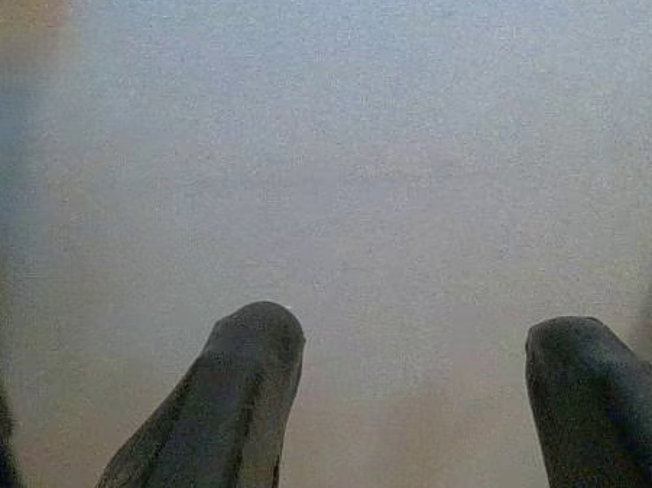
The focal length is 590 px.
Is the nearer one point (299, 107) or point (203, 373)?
point (203, 373)

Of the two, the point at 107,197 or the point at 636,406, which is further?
the point at 107,197

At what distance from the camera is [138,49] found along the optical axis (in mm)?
379

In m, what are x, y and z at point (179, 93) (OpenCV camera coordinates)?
(-0.095, -0.098, 0.400)

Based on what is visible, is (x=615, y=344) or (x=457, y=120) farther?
(x=457, y=120)

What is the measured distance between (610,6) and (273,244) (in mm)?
317

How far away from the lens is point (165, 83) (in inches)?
15.51

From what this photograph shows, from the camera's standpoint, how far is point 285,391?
86 mm

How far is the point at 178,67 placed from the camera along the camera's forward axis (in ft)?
1.283

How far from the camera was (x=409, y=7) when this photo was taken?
409 millimetres

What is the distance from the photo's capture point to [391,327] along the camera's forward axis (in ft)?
1.815

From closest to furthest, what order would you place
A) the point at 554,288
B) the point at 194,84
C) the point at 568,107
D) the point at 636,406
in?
the point at 636,406 → the point at 194,84 → the point at 568,107 → the point at 554,288

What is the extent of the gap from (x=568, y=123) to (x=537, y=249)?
4.84 inches

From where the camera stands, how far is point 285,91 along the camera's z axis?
418 millimetres

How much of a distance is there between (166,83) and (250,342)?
34.7 centimetres

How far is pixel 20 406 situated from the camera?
49.9 cm

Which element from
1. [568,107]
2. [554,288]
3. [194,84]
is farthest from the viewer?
[554,288]

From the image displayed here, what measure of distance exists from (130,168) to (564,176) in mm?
359

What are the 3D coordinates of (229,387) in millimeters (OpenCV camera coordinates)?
(-12, 17, 71)

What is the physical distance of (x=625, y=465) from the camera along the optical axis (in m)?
0.062

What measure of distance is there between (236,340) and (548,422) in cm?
5.0

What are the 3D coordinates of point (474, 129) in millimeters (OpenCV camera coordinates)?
(119, -91, 470)

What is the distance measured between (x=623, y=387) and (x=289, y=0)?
366 millimetres
